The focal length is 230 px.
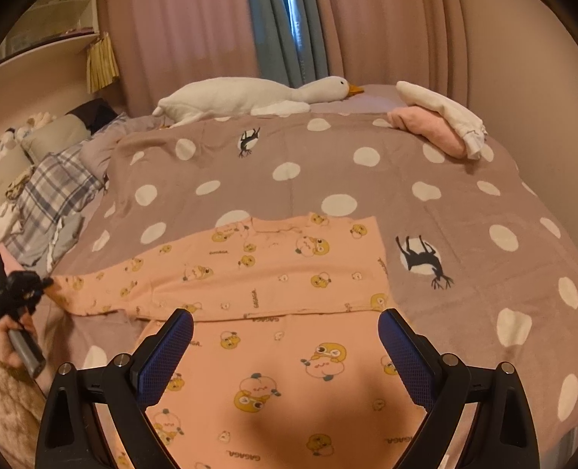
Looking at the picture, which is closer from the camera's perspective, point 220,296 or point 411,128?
point 220,296

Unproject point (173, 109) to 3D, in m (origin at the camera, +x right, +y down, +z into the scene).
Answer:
(-0.406, -0.447, 0.672)

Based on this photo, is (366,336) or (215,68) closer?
(366,336)

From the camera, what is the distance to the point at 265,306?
282mm

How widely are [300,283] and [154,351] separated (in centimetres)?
24.3

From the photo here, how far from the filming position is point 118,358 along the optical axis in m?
0.061

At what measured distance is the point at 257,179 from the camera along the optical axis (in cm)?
55.3

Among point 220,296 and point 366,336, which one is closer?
point 366,336

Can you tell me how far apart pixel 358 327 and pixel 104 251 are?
562 millimetres

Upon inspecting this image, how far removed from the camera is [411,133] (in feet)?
1.754

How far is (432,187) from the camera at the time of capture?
1.413 ft

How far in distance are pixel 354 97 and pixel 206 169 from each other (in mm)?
775

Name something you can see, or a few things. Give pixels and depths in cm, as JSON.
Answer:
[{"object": "white toy goose", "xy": [251, 98], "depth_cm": 72.1}, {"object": "bed", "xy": [365, 182], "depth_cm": 47.5}]

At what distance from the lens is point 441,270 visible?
0.278 meters

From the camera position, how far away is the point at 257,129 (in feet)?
2.088

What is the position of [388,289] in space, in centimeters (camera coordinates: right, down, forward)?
(12.5, 6.8, 27.1)

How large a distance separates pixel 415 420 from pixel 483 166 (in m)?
0.644

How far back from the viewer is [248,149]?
618 millimetres
